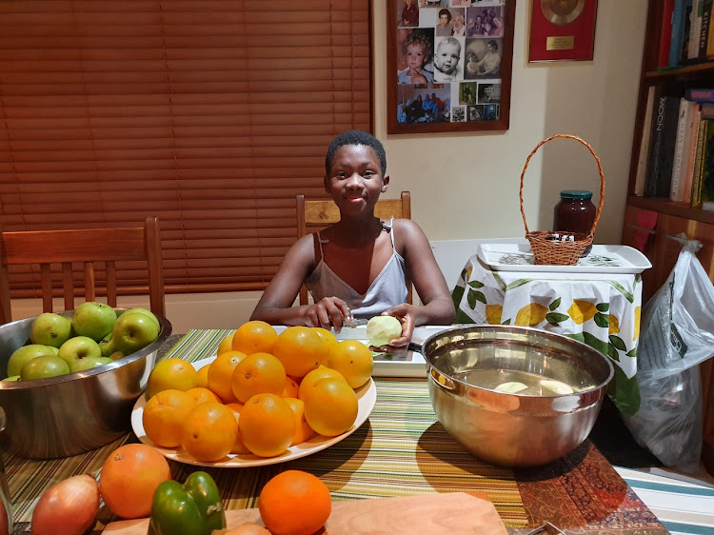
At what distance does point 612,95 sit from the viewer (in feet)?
6.87

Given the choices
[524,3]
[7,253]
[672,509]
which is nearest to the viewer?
[672,509]

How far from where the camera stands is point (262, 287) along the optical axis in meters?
2.27

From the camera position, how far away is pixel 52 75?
205 cm

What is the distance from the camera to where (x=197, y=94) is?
208 centimetres

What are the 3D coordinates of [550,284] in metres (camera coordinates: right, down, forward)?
(0.62, 0.05, 1.51)

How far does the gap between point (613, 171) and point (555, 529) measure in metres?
2.07

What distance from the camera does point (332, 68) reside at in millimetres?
2076

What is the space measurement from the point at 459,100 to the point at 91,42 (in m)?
1.59

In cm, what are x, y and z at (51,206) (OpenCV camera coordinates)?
(-139, -28, 217)

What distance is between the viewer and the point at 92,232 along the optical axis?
1.31 m

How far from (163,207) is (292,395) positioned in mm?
1755

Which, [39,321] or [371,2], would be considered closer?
[39,321]

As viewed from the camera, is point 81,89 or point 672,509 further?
point 81,89

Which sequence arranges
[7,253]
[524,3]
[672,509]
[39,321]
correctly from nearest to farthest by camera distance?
[39,321] < [672,509] < [7,253] < [524,3]

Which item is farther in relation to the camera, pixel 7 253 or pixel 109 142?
pixel 109 142

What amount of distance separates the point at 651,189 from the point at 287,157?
160 centimetres

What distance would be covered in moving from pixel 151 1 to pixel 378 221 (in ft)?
4.65

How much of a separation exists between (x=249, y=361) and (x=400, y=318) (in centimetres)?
40

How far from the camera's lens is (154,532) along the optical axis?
1.45 feet

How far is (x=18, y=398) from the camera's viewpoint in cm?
60

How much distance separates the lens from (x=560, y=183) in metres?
2.18

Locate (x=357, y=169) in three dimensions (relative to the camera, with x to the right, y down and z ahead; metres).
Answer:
(0.00, -0.27, 1.30)
